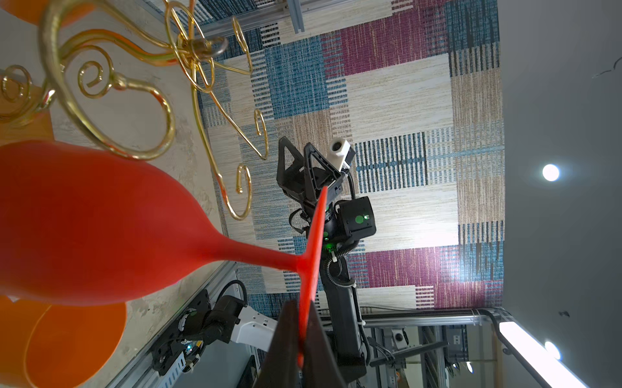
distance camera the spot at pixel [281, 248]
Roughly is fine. 82cm from the camera.
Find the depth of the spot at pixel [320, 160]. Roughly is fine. The spot at pixel [320, 160] sits about 35cm away.
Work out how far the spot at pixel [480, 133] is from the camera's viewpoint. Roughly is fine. Around 66cm.
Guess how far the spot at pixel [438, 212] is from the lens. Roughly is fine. Around 71cm.
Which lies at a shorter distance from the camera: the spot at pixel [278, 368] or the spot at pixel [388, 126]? The spot at pixel [278, 368] is closer.
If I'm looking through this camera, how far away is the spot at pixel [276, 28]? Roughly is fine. Depth: 71cm.
